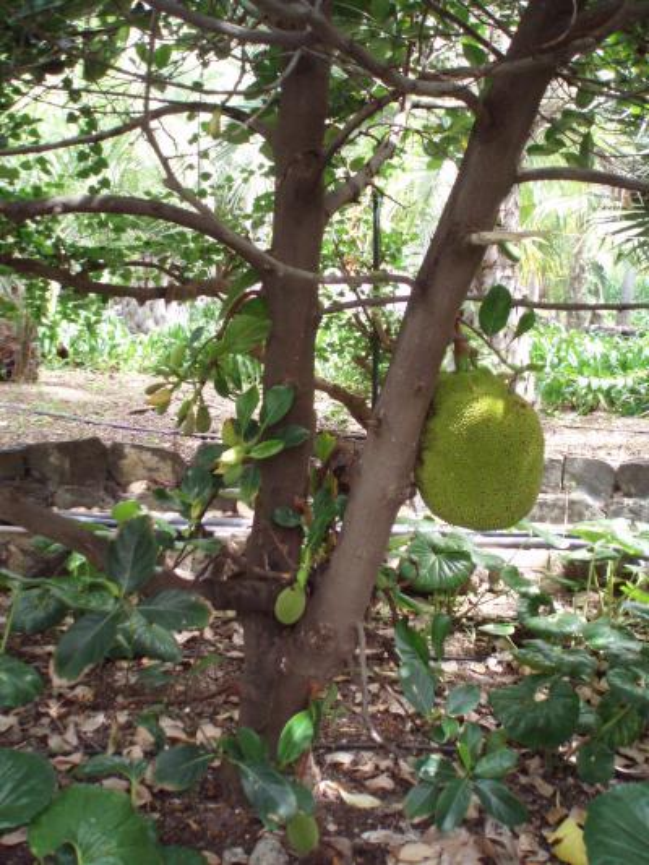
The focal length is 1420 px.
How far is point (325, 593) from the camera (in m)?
3.191
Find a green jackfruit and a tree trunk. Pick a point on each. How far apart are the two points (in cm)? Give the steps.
Green jackfruit: pixel (479, 453), depth ≈ 302.1 cm
Tree trunk: pixel (289, 370), depth ≈ 327.2 cm
Gap in the image plane ≈ 45.0 cm
Depth gap = 327.2 - 302.1 = 25.1 cm
Distance = √(gap in the image plane² + depth gap²) = √(45.0² + 25.1²) = 51.5 cm
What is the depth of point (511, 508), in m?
3.089
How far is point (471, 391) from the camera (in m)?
3.065
